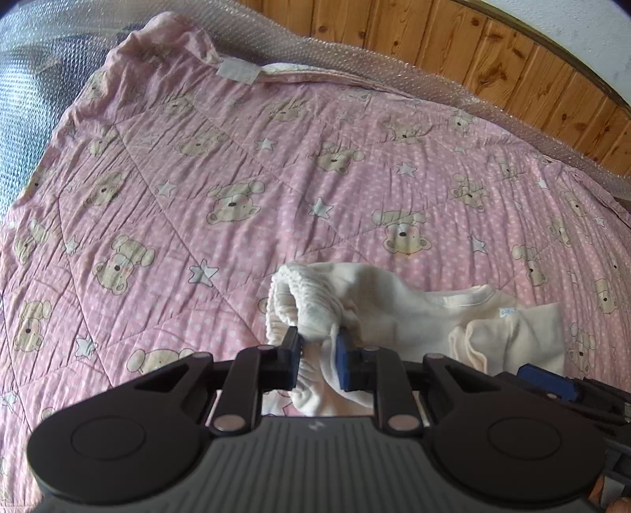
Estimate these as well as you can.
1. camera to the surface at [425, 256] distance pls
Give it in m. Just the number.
0.275
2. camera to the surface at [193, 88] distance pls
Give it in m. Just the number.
0.377
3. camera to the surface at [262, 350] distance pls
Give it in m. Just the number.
0.101
